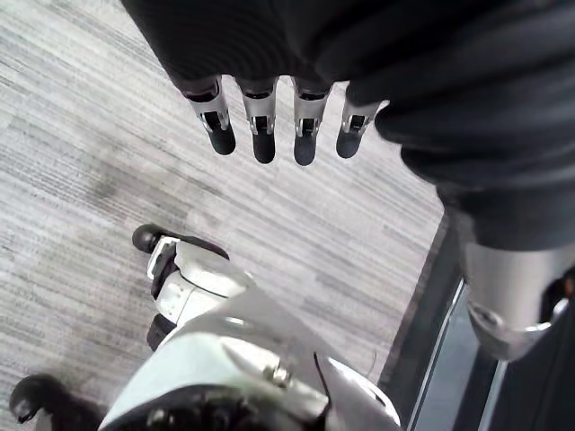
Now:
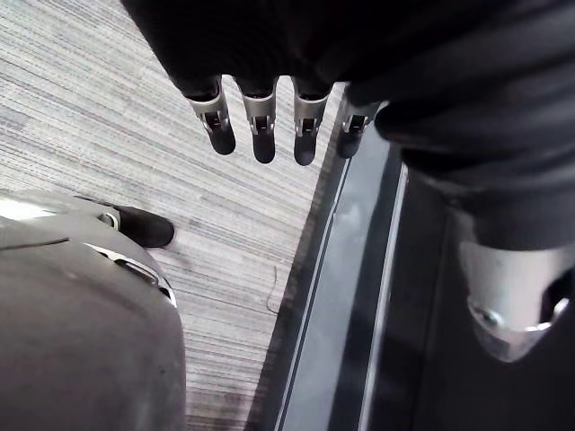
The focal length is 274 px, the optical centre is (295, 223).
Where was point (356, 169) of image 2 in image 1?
hidden
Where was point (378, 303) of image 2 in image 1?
[485, 414]
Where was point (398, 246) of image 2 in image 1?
hidden
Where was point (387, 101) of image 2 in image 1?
on the gripper
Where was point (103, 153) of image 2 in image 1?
[243, 237]
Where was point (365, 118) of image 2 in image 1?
on the gripper
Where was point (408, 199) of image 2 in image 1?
hidden
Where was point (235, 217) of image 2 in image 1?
[343, 298]
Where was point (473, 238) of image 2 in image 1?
on the gripper
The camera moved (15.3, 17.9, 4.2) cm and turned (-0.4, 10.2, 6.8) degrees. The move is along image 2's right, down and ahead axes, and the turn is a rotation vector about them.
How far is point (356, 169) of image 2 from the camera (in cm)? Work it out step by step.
In image 1: hidden, so can't triangulate
Estimated depth ≈ 62.0 cm
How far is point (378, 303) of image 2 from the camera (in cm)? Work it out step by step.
In image 1: (485, 414)
Lens distortion: small
With the camera's turn undone = (485, 414) rotated by (0.4, -10.2, -6.8) degrees = (438, 373)
Disparity in y = 373 − 303 = 70 px
Pixels from centre = 373 − 223 = 150 px
Depth = (focal length × move down − pixels from centre × move ahead) ÷ disparity = (274 × 17.9 − 150 × 4.2) ÷ 70 = (4904.6 − 630) ÷ 70 = 4274.6 ÷ 70 = 61.1 cm
